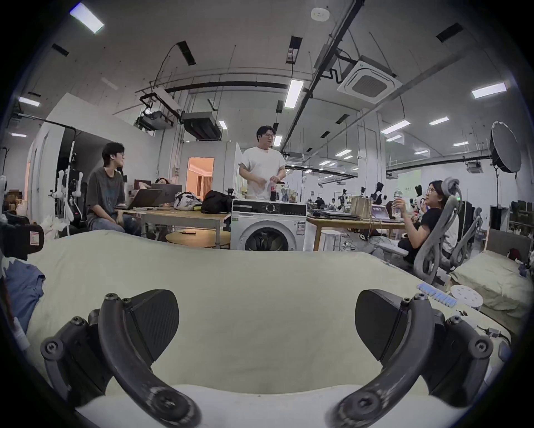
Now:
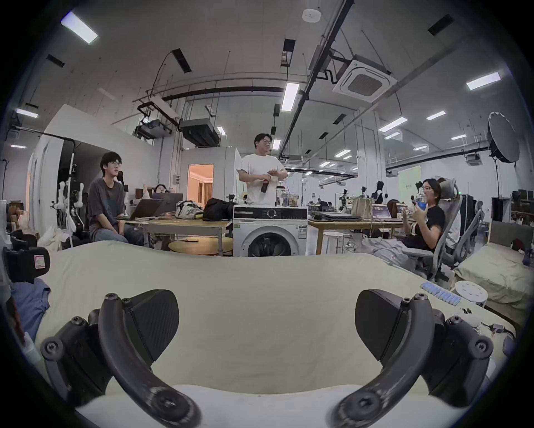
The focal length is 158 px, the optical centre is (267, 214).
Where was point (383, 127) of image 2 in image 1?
[386, 129]
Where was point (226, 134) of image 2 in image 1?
[228, 129]
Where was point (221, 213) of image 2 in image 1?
[220, 205]
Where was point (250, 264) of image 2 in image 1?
[249, 260]
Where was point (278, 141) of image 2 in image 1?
[279, 138]
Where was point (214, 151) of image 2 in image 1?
[215, 145]
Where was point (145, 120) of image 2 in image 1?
[147, 111]
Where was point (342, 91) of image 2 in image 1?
[347, 91]
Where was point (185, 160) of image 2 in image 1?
[185, 152]
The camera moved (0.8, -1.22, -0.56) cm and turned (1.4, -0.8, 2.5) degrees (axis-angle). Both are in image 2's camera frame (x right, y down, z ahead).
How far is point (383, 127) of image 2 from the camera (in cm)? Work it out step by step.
Match in image 1: (386, 129)
Lens distortion: too large to triangulate
Depth by eye ≈ 353.9 cm
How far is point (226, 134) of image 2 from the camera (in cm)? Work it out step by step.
Match in image 1: (228, 129)
Lens distortion: too large to triangulate
Depth by eye ≈ 783.3 cm
